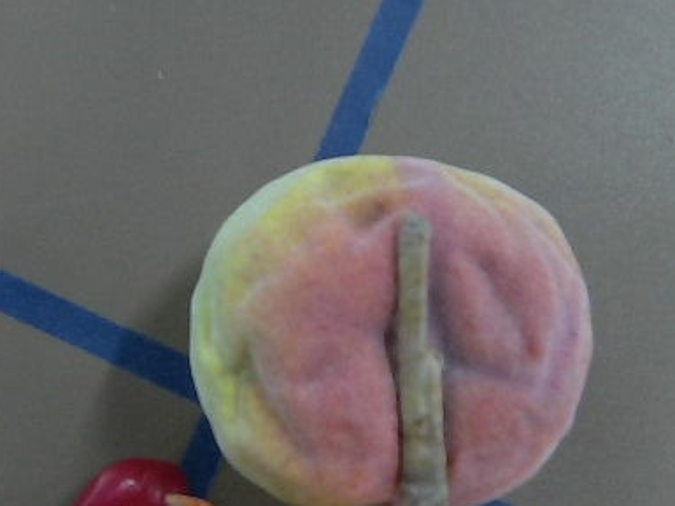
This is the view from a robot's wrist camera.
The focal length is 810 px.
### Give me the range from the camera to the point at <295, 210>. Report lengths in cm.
15.1

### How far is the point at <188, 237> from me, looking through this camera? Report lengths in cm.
21.0

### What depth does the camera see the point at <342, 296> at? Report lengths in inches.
5.6

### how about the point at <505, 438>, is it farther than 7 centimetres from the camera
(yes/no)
yes

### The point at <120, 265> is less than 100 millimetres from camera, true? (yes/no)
no

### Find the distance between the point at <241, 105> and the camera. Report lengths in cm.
21.4

